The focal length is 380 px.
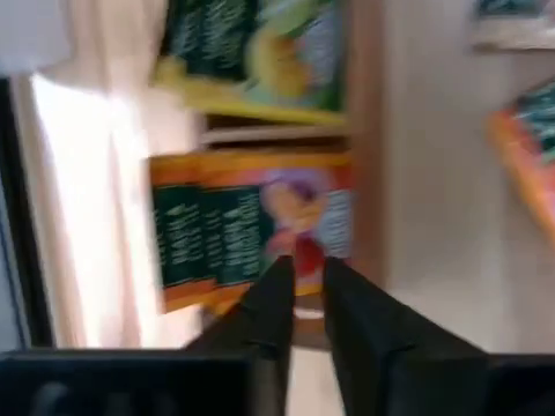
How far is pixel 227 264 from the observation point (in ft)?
0.510

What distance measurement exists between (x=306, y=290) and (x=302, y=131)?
0.068 metres

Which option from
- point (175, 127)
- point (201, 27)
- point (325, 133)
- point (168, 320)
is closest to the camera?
point (201, 27)

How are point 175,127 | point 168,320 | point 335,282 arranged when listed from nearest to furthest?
point 335,282, point 175,127, point 168,320

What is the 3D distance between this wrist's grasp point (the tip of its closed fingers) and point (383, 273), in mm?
91

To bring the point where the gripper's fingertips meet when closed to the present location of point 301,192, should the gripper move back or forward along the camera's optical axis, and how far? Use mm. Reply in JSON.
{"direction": "forward", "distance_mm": 47}

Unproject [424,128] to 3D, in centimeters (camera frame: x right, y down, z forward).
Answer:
(6.8, -3.7, 17.2)

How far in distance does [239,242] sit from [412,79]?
108 millimetres

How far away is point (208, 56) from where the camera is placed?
142 millimetres

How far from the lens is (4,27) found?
199 mm

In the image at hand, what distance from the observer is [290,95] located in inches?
6.19

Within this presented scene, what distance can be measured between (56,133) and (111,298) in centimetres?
12.6

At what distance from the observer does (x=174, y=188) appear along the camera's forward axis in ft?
0.487

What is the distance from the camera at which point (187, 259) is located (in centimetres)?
15.3

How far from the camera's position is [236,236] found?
15.4 centimetres

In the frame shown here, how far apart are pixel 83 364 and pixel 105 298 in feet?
0.898

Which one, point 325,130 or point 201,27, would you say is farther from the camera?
point 325,130

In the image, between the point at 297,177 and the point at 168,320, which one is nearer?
the point at 297,177

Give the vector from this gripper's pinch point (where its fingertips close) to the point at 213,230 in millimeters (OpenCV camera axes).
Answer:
(-37, -11, 43)

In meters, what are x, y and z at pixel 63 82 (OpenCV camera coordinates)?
(-0.148, -0.086, 0.258)

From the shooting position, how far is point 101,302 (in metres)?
0.281

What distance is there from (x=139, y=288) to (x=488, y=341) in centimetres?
21.6

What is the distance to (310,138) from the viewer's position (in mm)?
162

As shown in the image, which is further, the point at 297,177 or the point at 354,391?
the point at 297,177

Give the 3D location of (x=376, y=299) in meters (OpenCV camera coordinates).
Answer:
(0.020, 0.019, 0.077)

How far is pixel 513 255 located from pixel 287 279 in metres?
0.130

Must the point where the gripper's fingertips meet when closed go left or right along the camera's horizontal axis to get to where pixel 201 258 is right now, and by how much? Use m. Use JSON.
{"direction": "left", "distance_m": 0.042}
